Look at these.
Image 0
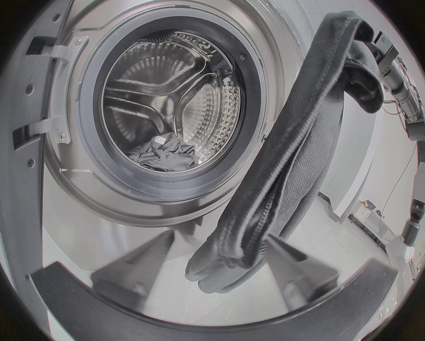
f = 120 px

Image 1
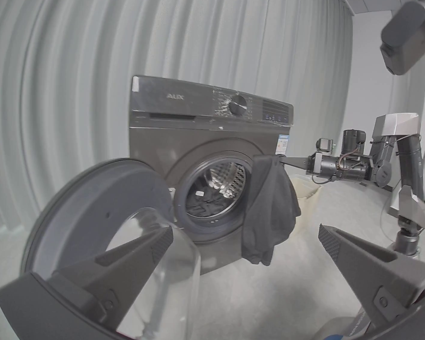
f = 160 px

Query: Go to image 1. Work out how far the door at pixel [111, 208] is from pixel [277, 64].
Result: about 1389 millimetres
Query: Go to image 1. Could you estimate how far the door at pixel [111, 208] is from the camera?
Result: about 181 millimetres
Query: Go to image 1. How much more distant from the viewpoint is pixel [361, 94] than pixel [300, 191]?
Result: about 388 millimetres
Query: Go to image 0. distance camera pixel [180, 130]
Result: about 431 millimetres
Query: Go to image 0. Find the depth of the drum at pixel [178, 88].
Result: about 345 millimetres
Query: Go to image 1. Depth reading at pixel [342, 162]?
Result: about 287 millimetres
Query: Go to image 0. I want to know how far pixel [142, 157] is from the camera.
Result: about 259 millimetres
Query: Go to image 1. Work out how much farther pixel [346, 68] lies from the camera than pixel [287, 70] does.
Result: about 408 millimetres
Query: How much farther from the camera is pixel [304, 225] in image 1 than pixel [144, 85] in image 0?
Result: 771 millimetres
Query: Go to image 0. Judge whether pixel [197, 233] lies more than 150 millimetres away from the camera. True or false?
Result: true
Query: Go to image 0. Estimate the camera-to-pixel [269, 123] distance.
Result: about 262 millimetres
